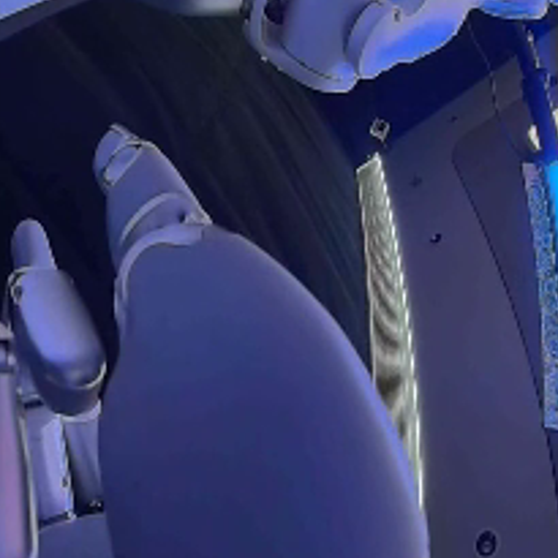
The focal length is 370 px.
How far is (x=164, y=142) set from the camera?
86.7cm

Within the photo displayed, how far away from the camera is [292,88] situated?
2272 millimetres

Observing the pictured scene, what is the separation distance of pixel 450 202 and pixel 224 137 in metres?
1.517

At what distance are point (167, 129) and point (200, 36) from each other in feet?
2.144

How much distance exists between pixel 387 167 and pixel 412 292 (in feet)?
3.613

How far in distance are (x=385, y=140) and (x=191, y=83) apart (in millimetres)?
2127

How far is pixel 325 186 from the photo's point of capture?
6.627 ft

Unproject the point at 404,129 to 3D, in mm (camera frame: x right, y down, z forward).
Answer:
(1034, -919, 2871)

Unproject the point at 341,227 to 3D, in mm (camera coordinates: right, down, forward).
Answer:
(340, -217, 2011)

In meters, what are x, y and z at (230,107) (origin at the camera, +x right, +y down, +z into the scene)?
(-0.158, -0.507, 1.311)

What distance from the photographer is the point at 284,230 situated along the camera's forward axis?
52.36 inches

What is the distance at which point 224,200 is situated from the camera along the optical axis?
1034 millimetres

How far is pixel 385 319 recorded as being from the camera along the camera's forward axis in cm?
185.7

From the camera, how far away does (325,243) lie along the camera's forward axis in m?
1.674

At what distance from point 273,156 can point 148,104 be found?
0.708m

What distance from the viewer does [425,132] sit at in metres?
2.726

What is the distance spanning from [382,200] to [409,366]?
3.772 ft

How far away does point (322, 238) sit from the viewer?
1668 mm
